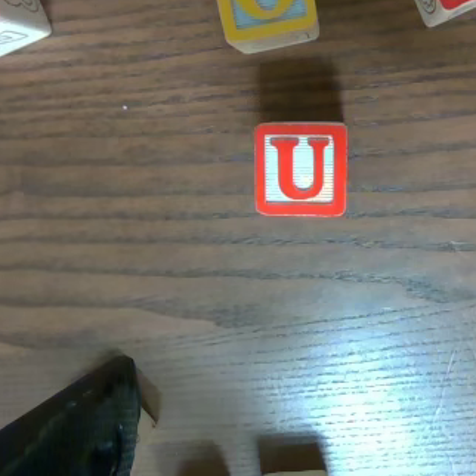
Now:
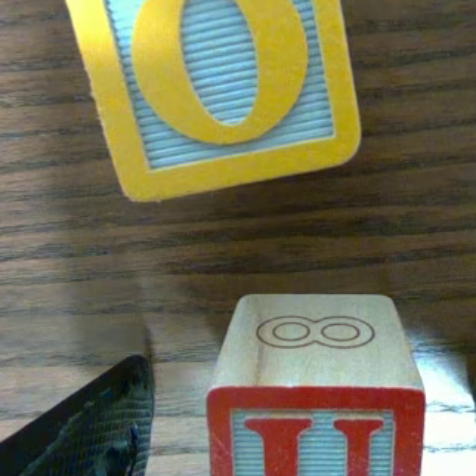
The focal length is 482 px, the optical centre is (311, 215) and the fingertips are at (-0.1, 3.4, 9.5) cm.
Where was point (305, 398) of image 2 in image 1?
[295, 129]
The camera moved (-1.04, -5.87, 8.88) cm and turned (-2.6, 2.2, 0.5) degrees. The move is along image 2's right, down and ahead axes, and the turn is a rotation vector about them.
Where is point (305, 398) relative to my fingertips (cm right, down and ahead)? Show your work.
In image 1: (295, 129)
Lens distortion: small
Without the rotation = (295, 129) rotated by (2.6, -2.2, -0.5) degrees = (275, 106)
Shift in y = 106 - 398 = -292 px
Pixels from centre = 106 - 215 = -109 px
Depth = (focal length × move down - pixels from centre × move ahead) / shift = (482 × (-5.87) - (-109) × 8.88) / (-292) = (-2829.34 - (-967.92)) / (-292) = -1861.42 / (-292) = 6.4 cm
Right of the camera = (x - centre x) × depth / focal length = (305 - 311) × 6.4 / 482 = -0.1 cm
Down from the camera = (y - centre y) × depth / focal length = (398 - 215) × 6.4 / 482 = 2.4 cm
From the fingertips = (right, down, depth) - fingertips = (-0.1, 2.4, 6.4) - (-0.1, 3.4, 9.5) = (0.0, -1.0, -3.1) cm
Between the fingers? no
